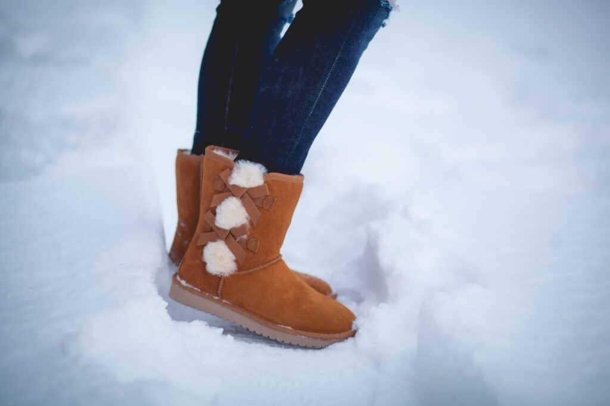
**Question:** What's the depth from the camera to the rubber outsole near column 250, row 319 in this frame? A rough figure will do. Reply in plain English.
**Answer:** Roughly 57 centimeters from the viewpoint.

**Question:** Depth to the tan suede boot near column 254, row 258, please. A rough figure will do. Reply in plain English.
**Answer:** Around 57 centimeters.

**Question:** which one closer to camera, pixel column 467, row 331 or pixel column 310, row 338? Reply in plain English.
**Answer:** Going with pixel column 467, row 331.

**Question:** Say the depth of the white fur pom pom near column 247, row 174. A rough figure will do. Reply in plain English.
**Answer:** The white fur pom pom near column 247, row 174 sits about 53 centimeters away.

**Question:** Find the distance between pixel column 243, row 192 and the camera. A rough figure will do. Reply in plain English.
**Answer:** I'd say 54 centimeters.

